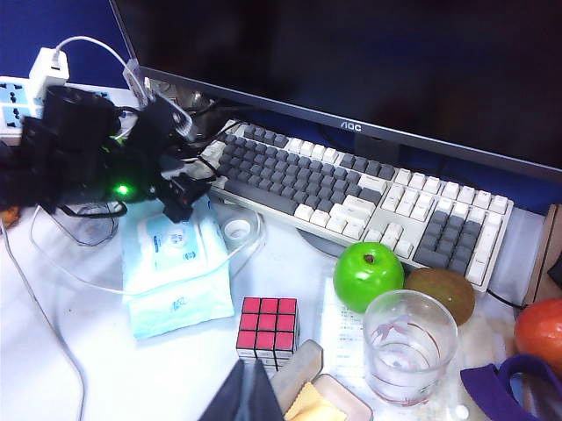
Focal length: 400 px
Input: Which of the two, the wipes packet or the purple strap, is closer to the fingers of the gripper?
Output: the purple strap
